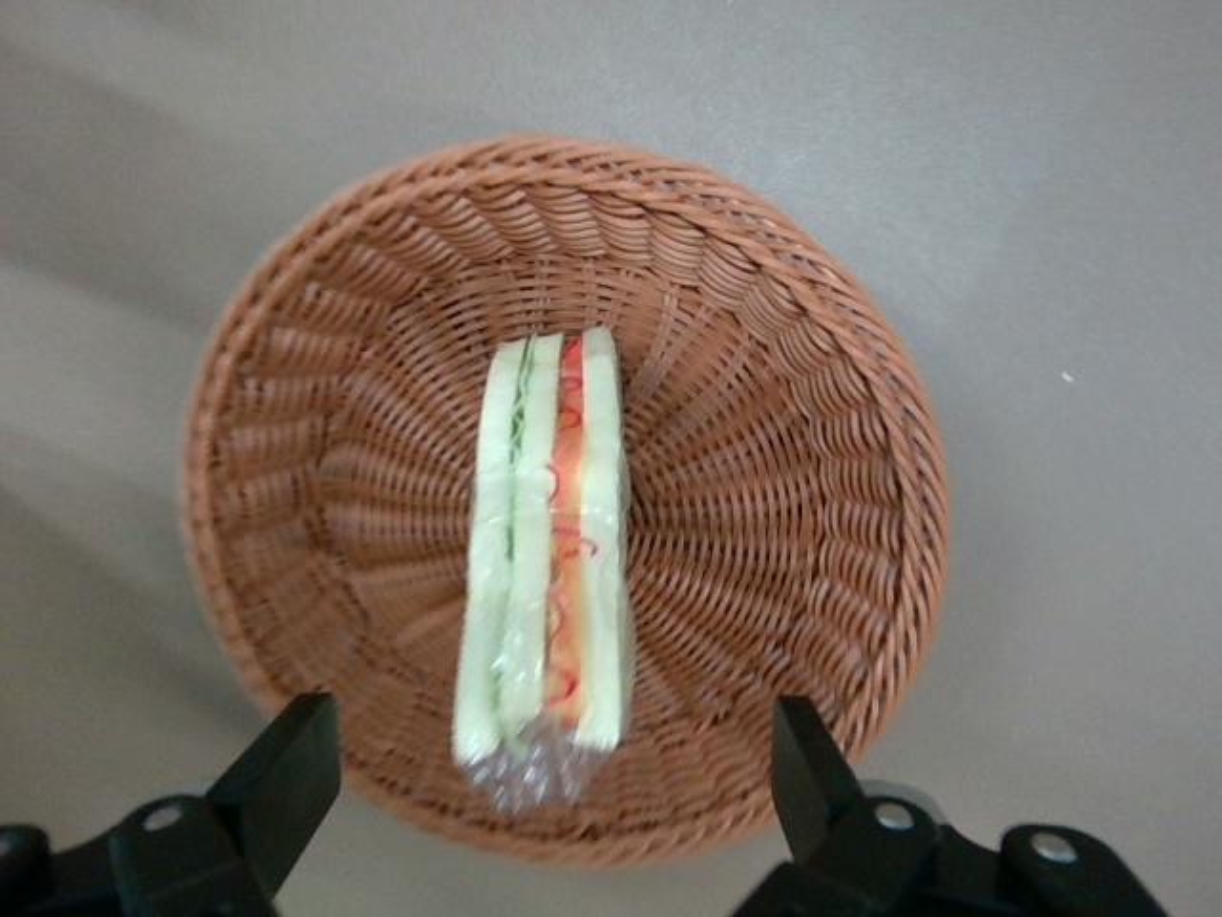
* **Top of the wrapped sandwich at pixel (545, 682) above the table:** 5.2 inches
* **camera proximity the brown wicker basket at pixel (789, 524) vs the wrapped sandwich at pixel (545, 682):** The wrapped sandwich
